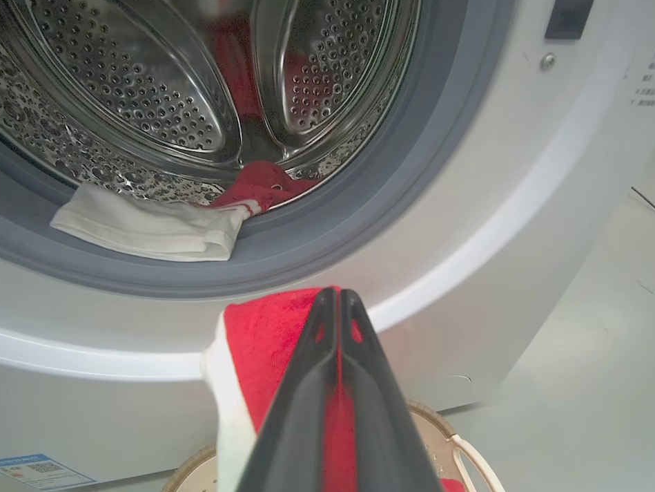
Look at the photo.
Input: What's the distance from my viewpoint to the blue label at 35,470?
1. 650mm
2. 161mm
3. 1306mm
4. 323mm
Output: 4
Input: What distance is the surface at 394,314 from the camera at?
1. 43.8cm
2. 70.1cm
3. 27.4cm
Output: 3
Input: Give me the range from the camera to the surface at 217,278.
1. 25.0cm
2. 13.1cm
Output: 1
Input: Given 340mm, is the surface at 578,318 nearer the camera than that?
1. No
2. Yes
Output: 1
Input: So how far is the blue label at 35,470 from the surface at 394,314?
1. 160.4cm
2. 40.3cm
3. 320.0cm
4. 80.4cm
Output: 2
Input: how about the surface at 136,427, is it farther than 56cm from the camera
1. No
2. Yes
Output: 1
